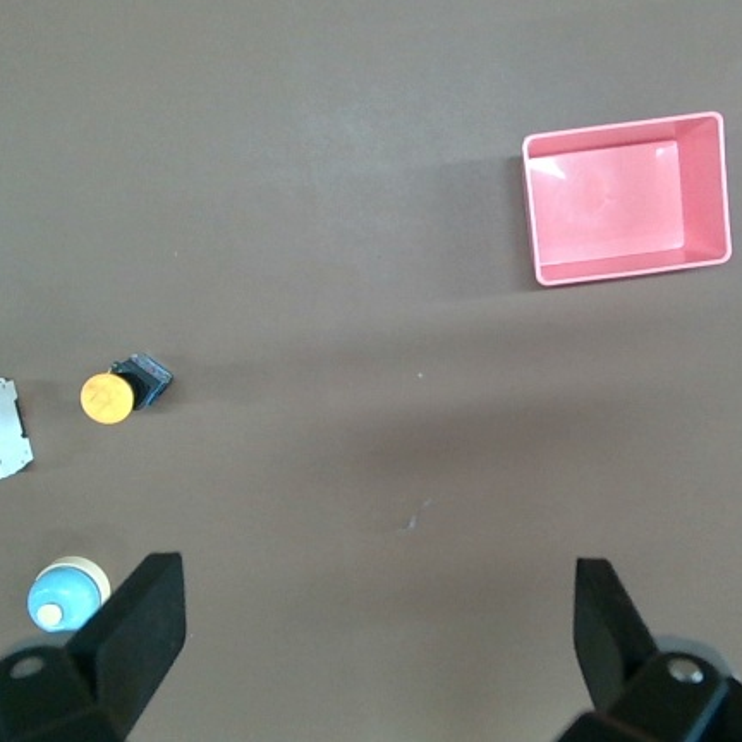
Operator: How wide is the yellow button at (107, 397), for grasping purposes?
(a) 22 millimeters
(b) 38 millimeters
Robot: (b)
